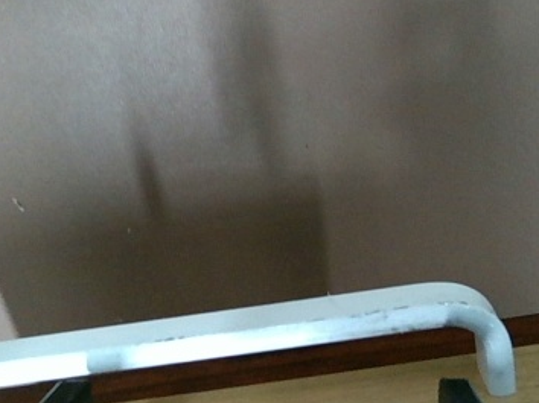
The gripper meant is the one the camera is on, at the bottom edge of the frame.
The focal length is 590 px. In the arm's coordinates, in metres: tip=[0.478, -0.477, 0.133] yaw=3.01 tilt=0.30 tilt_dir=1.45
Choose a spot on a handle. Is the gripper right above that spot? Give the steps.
Handle: pixel (207, 335)
Spot straight below the gripper: (280, 193)
Gap right in the image ≈ -0.015 m
Gap up in the image ≈ 0.020 m (as if seen from straight overhead; perspective puts the point's pixel below the landing spot)
Image right, in the arm's axes = (cos(yaw), sin(yaw)) = (cos(3.01), sin(3.01)) = (-0.991, 0.131)
Image up, in the arm's axes = (-sin(yaw), cos(yaw)) = (-0.131, -0.991)
Move = gap right × image right + gap up × image up = -0.015 × (-0.991, 0.131) + 0.020 × (-0.131, -0.991) = (0.012, -0.022) m
Goal = tip + move = (0.478, -0.477) + (0.012, -0.022) = (0.490, -0.499) m
Length of the move = √(0.012² + (-0.022)²) = 0.025 m
Lined up (within 0.02 m)? 0.025 ≥ 0.02, so no
